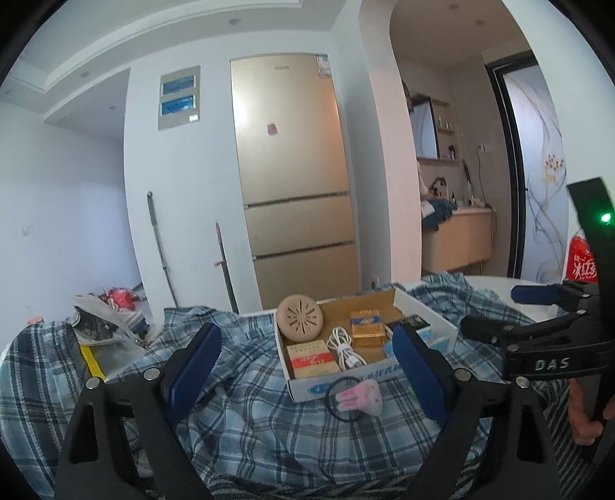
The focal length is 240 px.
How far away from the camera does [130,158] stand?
1.246 metres

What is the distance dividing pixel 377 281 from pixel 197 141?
61.71 inches

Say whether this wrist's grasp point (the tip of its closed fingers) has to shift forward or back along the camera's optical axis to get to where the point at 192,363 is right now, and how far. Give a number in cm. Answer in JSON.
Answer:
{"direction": "back", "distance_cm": 4.9}

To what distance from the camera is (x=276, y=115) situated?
96.4 cm

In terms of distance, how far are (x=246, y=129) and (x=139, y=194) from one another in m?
1.001

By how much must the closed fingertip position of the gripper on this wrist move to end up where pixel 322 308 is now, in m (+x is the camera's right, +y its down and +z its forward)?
(0.027, 0.052, 0.284)

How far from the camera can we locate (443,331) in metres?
0.298

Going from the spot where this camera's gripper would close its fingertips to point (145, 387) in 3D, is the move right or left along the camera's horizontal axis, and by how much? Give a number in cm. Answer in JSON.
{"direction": "left", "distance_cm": 5.7}

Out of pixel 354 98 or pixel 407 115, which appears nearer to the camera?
pixel 407 115

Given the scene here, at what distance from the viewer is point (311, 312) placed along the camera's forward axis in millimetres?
388

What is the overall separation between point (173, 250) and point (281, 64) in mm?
1366

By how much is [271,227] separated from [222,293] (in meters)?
0.801

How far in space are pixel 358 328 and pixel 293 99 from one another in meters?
1.082

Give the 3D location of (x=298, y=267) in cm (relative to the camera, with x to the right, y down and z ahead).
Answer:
(-4.3, 3.6, 115.2)

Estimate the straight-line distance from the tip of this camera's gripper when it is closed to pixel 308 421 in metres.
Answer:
0.162

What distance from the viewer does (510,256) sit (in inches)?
57.82

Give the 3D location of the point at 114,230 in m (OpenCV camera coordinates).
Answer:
(-2.660, -0.401, 2.442)

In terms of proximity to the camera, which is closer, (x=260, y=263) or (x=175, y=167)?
(x=260, y=263)

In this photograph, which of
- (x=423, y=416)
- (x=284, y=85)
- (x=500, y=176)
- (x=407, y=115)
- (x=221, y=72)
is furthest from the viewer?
(x=500, y=176)

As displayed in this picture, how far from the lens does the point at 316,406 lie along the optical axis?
23.6cm

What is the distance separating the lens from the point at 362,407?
0.207 meters

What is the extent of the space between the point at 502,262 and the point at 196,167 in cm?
251.8

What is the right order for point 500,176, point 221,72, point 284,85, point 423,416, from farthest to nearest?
point 500,176 → point 221,72 → point 284,85 → point 423,416

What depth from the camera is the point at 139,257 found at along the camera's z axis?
1.430m

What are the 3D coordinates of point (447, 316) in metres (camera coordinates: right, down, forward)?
(0.256, 0.103, 0.368)

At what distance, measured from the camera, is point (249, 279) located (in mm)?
1639
